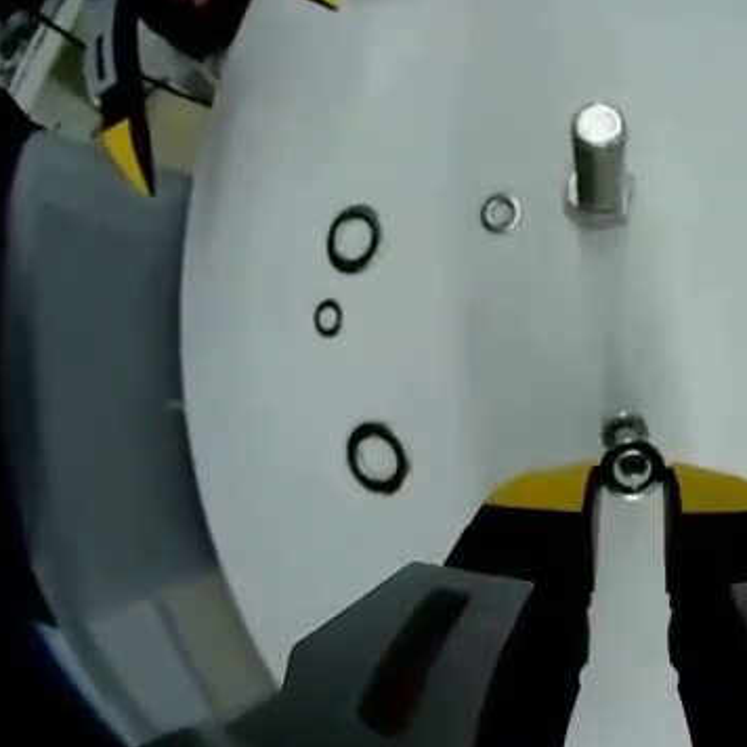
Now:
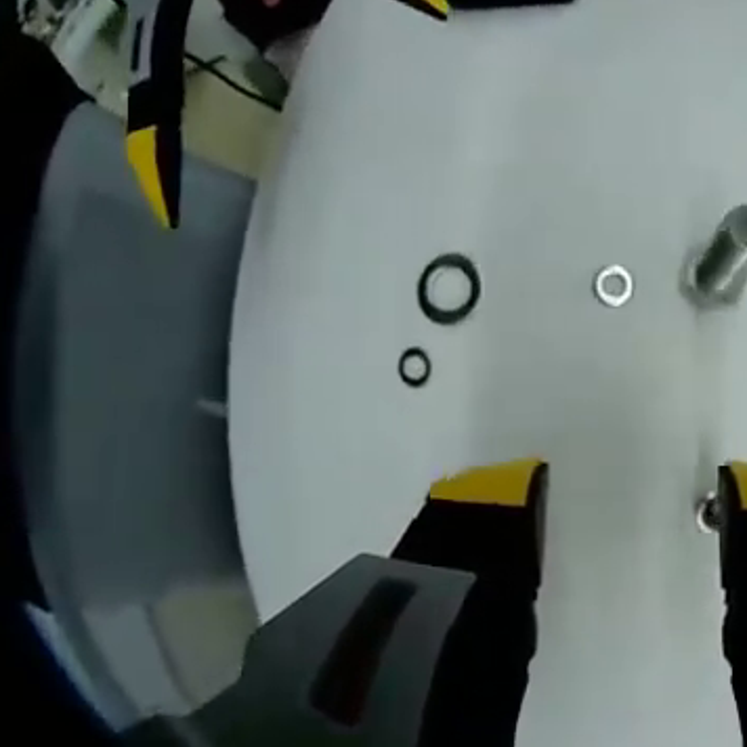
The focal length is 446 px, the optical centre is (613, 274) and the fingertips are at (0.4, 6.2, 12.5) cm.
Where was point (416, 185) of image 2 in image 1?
[324, 150]
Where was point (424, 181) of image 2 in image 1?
[331, 145]
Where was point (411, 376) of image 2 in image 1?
[325, 327]
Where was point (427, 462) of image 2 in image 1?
[346, 411]
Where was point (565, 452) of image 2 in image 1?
[470, 387]
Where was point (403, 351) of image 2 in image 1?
[317, 305]
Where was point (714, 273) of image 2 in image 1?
[594, 189]
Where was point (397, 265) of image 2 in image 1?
[310, 226]
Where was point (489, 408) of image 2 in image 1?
[397, 350]
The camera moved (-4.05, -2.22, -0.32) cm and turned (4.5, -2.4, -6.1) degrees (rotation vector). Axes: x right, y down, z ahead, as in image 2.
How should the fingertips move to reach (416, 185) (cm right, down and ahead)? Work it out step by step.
In image 1: (324, 150)
Lens distortion: too large to triangulate
Estimated depth: about 22.7 cm
Right of the camera: about -11.0 cm
Down from the camera: about -4.9 cm
From the fingertips = (right, down, depth) - fingertips = (-11.0, -4.9, 22.7) - (0.4, 6.2, 12.5) = (-11.4, -11.1, 10.2) cm
Between the fingers? no
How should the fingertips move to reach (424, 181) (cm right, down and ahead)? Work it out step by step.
In image 1: (331, 145)
Lens distortion: too large to triangulate
Estimated depth: about 22.7 cm
Right of the camera: about -10.4 cm
Down from the camera: about -5.1 cm
From the fingertips = (right, down, depth) - fingertips = (-10.4, -5.1, 22.7) - (0.4, 6.2, 12.5) = (-10.8, -11.3, 10.2) cm
Between the fingers? no
